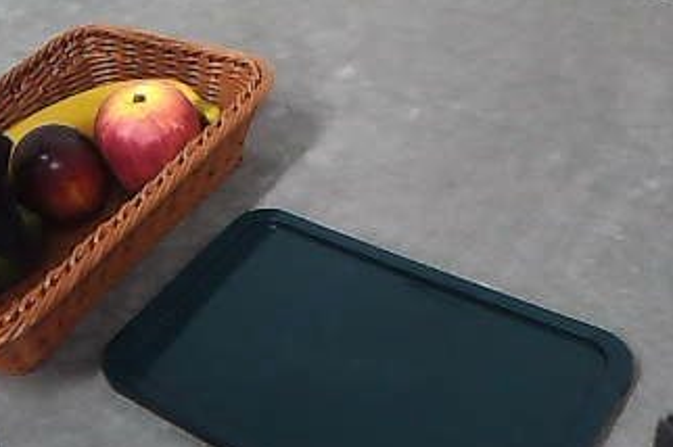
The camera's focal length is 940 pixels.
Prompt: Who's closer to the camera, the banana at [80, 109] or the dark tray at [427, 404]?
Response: The dark tray

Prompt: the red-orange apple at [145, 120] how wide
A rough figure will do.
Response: 6 centimetres

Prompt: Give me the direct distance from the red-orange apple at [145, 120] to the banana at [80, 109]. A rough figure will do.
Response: 8 centimetres

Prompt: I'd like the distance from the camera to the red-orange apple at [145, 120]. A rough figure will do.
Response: 60 centimetres

